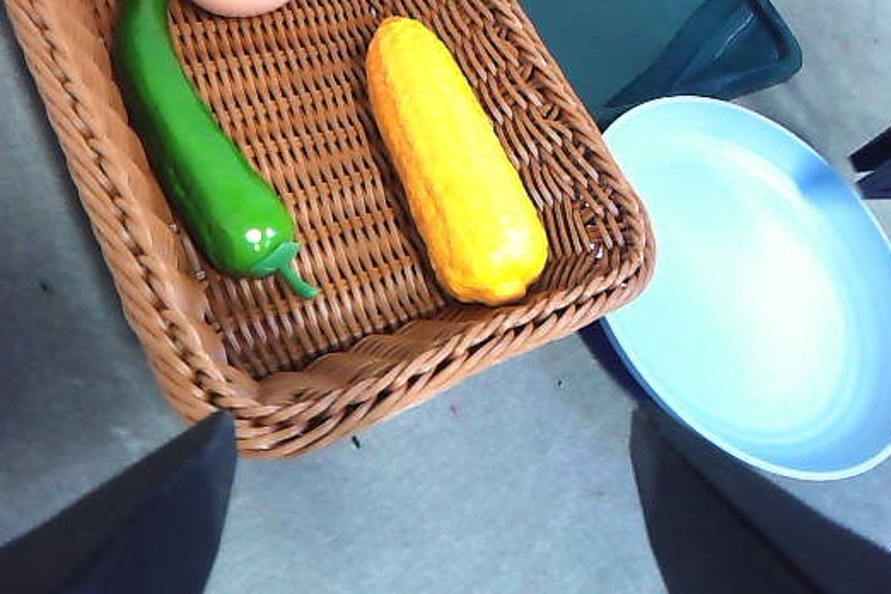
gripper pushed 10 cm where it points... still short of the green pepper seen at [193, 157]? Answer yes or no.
Yes.
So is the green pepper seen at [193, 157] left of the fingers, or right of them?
Left.
